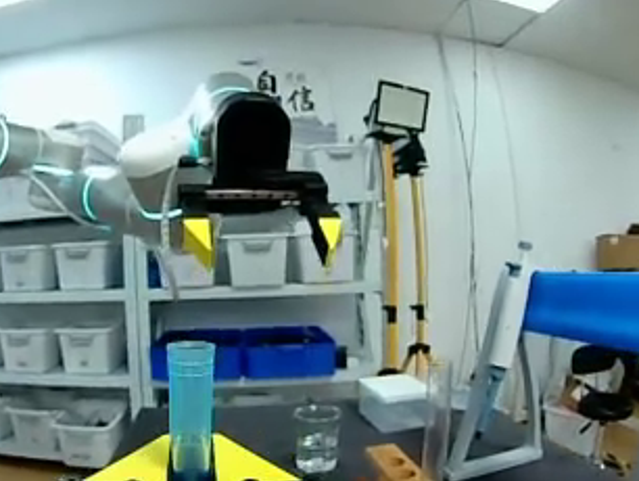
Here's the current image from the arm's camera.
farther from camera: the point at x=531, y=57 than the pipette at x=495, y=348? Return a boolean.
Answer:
true
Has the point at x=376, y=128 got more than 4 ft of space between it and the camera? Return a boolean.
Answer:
true
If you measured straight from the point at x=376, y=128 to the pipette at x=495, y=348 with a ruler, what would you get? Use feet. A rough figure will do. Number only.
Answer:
5
